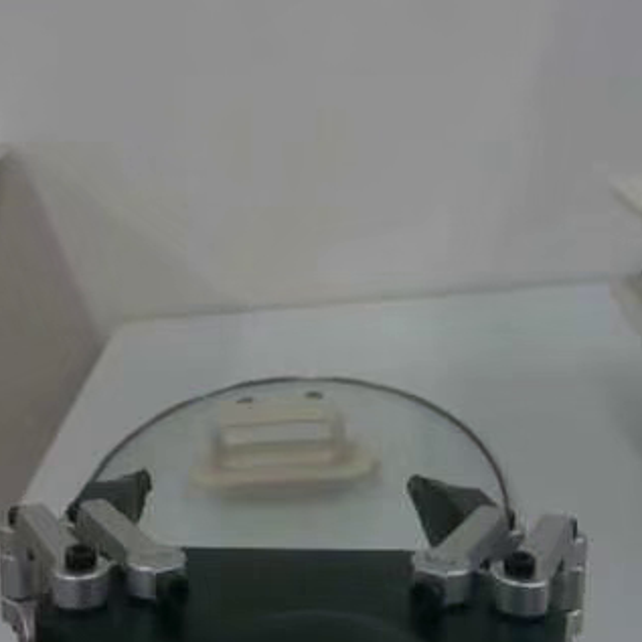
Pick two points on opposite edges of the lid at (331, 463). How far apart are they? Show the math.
True size ~ 27.5 cm
Opposite edges: (104, 463), (495, 463)
Size in pixels = 495 - 104 = 391 px
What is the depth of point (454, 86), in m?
0.59
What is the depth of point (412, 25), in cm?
57.1
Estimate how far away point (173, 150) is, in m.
0.64
